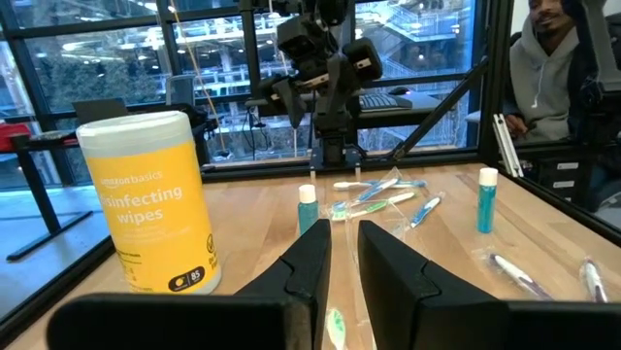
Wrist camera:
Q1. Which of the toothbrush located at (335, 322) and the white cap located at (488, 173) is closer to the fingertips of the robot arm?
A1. the toothbrush

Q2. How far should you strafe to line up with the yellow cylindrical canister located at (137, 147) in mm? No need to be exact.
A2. left: 177 mm

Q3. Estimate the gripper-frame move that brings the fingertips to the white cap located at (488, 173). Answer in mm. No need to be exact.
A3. right: 232 mm, down: 87 mm, forward: 315 mm

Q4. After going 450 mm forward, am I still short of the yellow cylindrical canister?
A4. no

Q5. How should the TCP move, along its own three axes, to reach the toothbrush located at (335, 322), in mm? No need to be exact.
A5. right: 12 mm, down: 191 mm, forward: 154 mm

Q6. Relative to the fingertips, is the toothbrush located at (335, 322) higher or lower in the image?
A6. lower

